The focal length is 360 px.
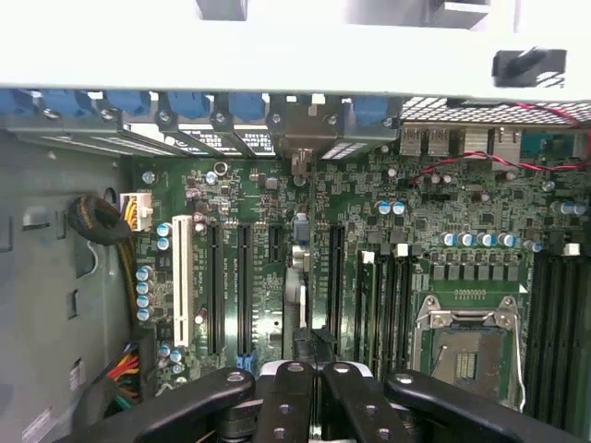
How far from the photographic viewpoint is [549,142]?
0.240m

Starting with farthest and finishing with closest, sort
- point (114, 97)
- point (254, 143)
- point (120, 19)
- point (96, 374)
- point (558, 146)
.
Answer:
1. point (558, 146)
2. point (96, 374)
3. point (254, 143)
4. point (114, 97)
5. point (120, 19)

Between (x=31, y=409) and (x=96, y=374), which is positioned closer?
(x=31, y=409)

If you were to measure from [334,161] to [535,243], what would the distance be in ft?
0.482

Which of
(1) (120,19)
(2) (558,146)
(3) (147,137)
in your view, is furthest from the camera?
(2) (558,146)

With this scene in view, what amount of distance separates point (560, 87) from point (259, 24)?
80mm

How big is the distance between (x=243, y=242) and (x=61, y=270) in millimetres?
105

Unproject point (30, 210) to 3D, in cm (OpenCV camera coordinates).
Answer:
(-11.4, -0.6, 15.5)

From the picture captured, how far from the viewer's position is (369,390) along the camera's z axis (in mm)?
94

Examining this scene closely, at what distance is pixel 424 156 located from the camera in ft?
0.791

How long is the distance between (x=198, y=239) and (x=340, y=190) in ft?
0.330

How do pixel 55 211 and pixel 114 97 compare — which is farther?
pixel 55 211

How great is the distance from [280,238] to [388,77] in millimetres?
163

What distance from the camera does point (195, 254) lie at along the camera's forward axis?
244mm

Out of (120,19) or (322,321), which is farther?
(322,321)

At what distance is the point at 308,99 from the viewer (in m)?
0.128

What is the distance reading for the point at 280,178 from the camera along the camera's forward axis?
243 millimetres

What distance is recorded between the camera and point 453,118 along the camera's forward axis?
0.658 feet

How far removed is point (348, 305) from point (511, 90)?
0.597ft

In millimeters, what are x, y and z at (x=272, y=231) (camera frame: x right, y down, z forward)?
(-15, 4, 244)

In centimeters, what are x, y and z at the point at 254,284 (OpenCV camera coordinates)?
(-2.8, 4.0, 24.9)

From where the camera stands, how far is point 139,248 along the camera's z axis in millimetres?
244

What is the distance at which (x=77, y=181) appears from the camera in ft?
0.619
